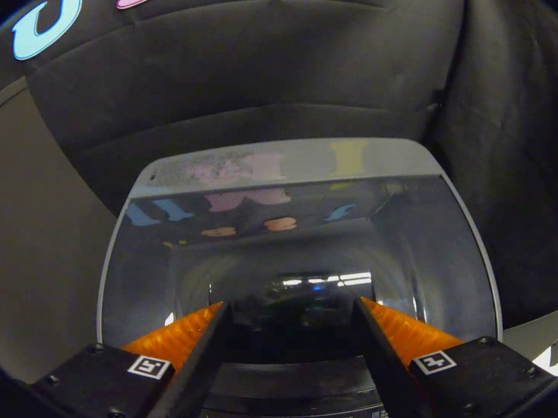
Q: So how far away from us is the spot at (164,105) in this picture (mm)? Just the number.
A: 552
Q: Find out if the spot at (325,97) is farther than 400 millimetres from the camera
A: yes
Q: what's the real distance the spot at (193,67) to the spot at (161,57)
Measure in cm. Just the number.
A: 9.4
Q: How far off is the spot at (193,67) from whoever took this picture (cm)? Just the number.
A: 48.4
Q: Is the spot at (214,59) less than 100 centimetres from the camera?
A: yes
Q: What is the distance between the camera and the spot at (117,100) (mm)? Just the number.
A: 500
